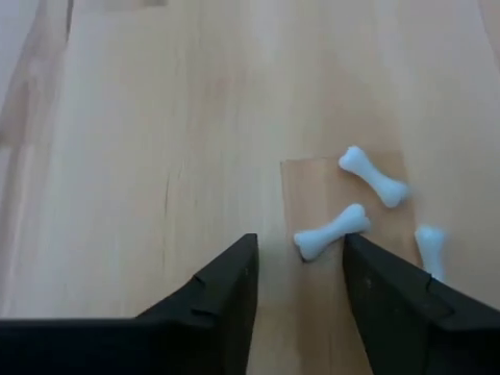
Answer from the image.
The TCP must translate sideways to align with the white bone, by 0.2 cm right.
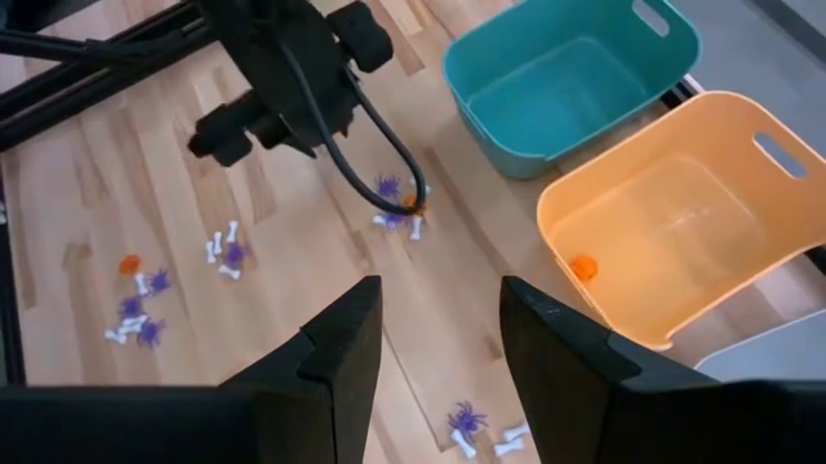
The TCP must translate sideways to align with the teal bin seen at (x=516, y=108), by 10.3 cm right.
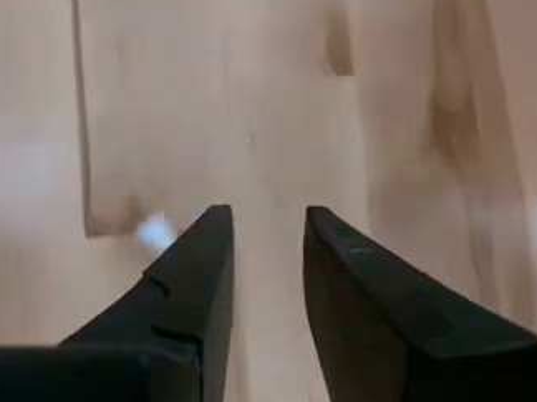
The TCP must translate sideways to align with the small white trinket seen at (x=151, y=235), by 3.2 cm left.
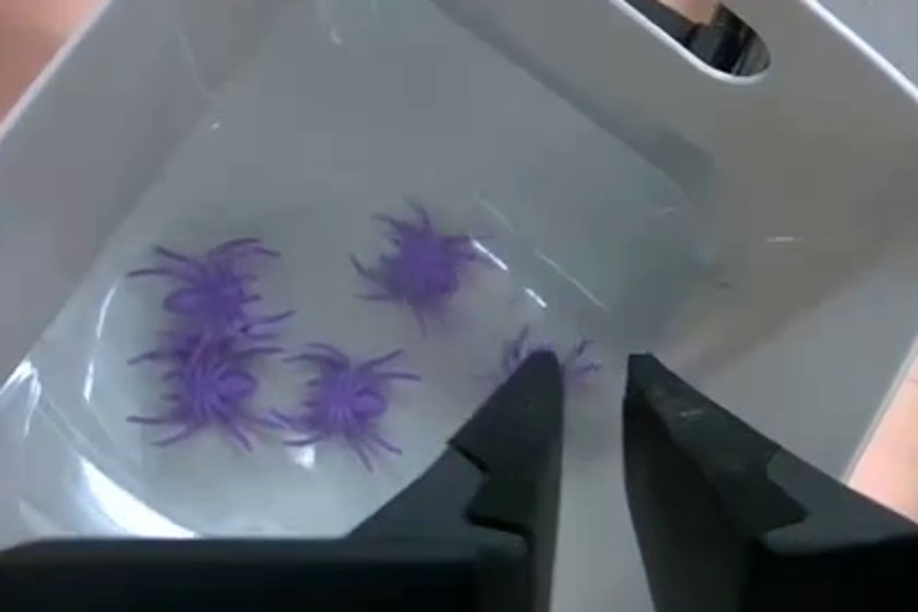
The TCP must translate sideways to align with the pale grey plastic bin seen at (x=869, y=170), by 4.8 cm right.
